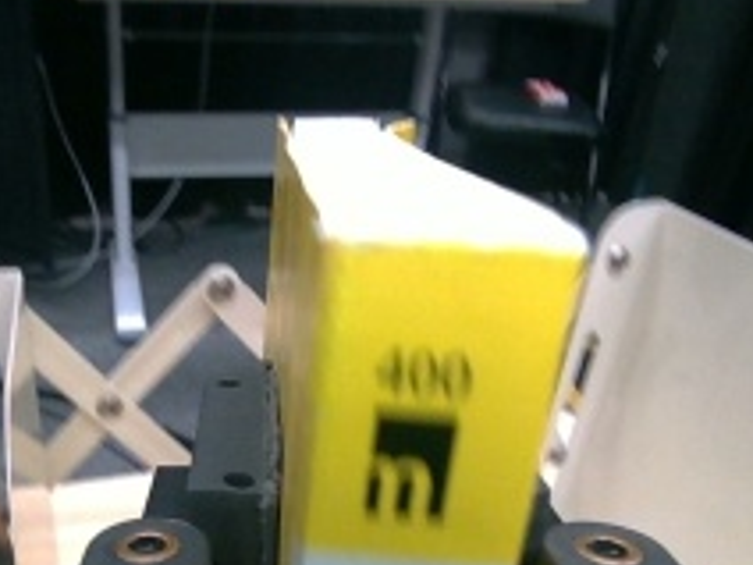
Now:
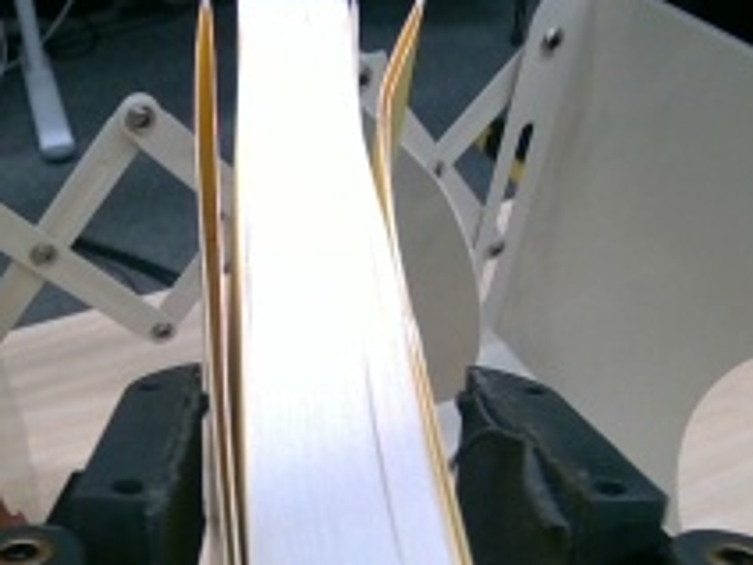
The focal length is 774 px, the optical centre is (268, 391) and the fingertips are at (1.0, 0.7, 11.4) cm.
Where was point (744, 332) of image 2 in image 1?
out of view
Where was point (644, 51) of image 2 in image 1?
[711, 276]
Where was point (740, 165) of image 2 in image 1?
out of view
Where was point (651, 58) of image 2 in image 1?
[718, 283]
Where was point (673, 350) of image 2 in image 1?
out of view
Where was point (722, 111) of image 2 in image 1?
out of view
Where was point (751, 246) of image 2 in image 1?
out of view
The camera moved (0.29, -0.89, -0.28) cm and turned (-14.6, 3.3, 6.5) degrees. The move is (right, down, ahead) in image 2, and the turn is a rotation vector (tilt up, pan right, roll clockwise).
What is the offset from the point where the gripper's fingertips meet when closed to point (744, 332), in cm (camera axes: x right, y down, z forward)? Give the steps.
In image 1: out of view, so can't triangulate
Depth by eye: about 25.5 cm
Right of the camera = (x - centre x) * depth / focal length = (744 - 268) * 25.5 / 774 = 15.7 cm
Down from the camera = (y - centre y) * depth / focal length = (332 - 391) * 25.5 / 774 = -1.9 cm
Offset = (right, down, depth) - fingertips = (15.7, -1.9, 25.5) - (1.0, 0.7, 11.4) = (14.7, -2.6, 14.1) cm
Would closing now pinch that exact spot? no
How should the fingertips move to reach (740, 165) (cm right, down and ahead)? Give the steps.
In image 1: out of view, so can't triangulate
Depth by eye: about 23.6 cm
Right of the camera: about 14.6 cm
Down from the camera: about -7.0 cm
Offset = (right, down, depth) - fingertips = (14.6, -7.0, 23.6) - (1.0, 0.7, 11.4) = (13.6, -7.7, 12.2) cm
Would closing now pinch that exact spot? no
